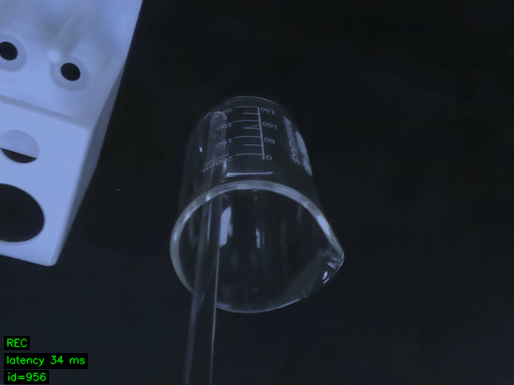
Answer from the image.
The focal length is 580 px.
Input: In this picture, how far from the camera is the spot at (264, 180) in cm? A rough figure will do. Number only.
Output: 23
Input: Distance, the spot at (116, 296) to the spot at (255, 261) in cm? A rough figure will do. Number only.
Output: 14
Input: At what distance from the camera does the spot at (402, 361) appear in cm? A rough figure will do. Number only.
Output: 42
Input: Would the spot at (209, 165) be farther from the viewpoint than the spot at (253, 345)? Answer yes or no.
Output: no
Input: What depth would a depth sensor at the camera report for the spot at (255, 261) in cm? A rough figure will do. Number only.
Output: 28
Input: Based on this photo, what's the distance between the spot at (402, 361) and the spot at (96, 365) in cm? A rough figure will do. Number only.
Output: 22
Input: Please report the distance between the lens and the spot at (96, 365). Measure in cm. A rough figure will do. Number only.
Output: 42
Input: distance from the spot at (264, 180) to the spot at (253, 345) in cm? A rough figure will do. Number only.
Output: 21
